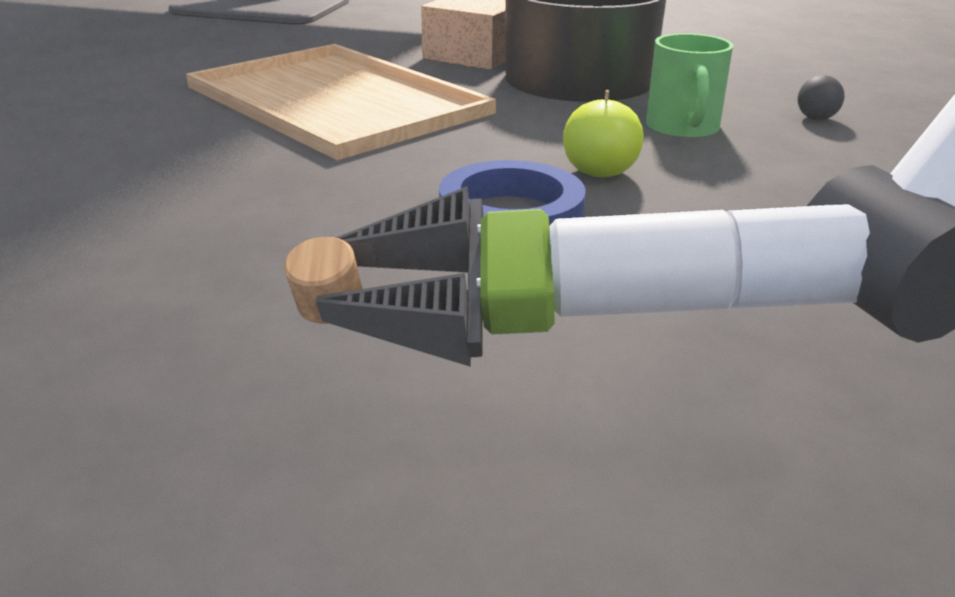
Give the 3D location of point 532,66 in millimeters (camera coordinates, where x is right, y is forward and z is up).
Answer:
(57, 882, 240)

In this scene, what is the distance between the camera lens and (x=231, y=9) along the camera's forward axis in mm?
1182

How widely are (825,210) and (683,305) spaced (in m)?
0.071

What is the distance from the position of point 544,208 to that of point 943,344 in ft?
0.861

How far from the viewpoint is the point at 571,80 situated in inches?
34.22

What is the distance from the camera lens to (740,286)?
0.359m

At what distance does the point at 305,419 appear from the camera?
17.12 inches

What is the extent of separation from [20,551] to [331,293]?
168mm

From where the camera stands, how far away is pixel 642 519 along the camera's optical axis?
377 mm

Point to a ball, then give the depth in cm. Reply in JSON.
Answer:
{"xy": [821, 97], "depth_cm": 81.0}

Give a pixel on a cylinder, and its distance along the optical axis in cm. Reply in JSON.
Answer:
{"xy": [320, 273], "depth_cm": 36.9}

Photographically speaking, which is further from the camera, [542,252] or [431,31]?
[431,31]

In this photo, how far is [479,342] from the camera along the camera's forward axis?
347mm

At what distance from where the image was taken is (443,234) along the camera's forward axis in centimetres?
38.7

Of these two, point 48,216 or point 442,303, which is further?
point 48,216

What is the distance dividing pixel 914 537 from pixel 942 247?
12.9 cm

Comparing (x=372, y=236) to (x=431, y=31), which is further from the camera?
(x=431, y=31)

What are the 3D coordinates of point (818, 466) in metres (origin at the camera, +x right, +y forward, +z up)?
(0.163, 0.408, -0.080)

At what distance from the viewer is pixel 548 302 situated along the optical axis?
0.356 meters
